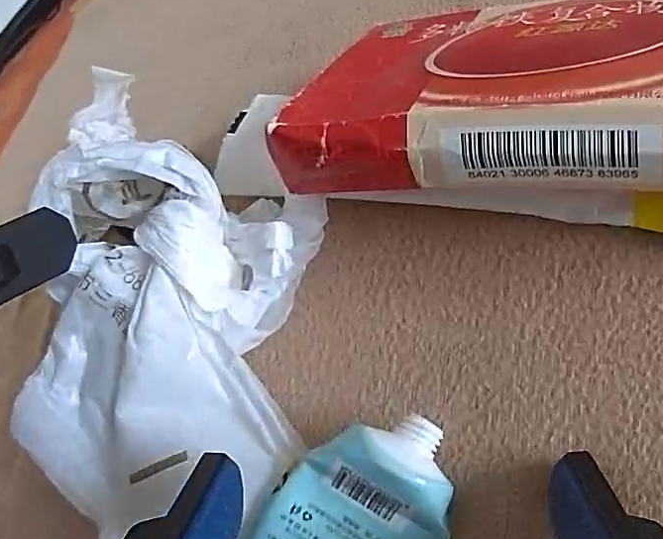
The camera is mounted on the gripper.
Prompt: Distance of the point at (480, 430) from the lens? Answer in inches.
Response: Somewhere near 5.0 in.

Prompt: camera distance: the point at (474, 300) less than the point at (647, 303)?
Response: no

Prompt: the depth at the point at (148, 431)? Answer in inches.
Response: 5.6 in.

